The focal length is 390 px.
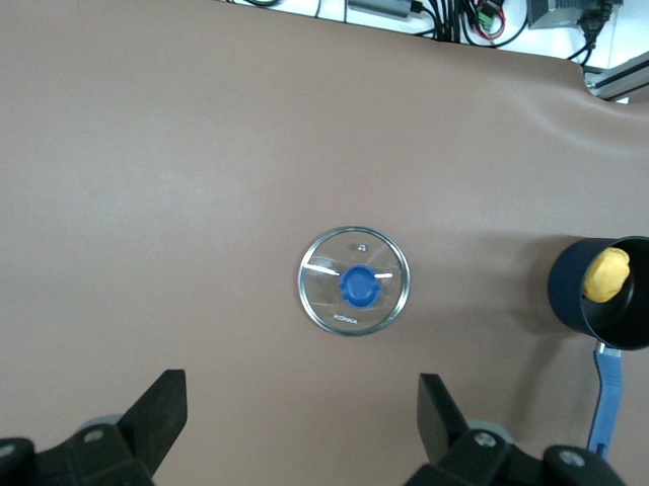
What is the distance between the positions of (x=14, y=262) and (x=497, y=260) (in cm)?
73.4

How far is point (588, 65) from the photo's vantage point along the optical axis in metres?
0.637

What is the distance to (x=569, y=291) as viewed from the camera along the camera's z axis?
588 millimetres

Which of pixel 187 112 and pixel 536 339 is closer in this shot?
pixel 187 112

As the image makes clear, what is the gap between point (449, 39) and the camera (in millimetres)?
616

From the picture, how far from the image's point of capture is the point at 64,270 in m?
0.572

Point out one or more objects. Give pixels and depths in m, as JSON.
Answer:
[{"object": "lid", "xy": [354, 281], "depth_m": 0.564}, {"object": "pot", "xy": [567, 304], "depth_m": 0.593}]

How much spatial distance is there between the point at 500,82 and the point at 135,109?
56.5 cm

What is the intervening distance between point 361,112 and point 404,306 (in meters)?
0.310

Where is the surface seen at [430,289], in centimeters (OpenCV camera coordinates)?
(16.4, 6.7, 62.8)

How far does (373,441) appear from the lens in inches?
24.75

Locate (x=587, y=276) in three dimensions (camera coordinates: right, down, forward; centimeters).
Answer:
(40.2, 4.6, 60.3)

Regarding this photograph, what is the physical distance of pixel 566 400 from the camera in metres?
0.657

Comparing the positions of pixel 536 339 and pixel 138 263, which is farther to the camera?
pixel 536 339

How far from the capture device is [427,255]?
626 mm

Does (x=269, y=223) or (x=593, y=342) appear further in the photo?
(x=593, y=342)

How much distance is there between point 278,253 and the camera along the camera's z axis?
60.3 cm

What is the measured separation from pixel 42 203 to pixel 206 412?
39.4 cm
